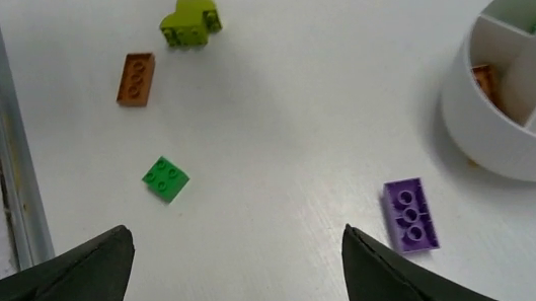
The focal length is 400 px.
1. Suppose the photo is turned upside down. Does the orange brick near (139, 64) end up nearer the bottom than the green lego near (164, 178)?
Yes.
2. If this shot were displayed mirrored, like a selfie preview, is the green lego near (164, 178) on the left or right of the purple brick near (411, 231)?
Right.
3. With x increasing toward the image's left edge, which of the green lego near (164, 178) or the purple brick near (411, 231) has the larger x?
The green lego.
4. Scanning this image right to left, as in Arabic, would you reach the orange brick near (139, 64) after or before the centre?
After.
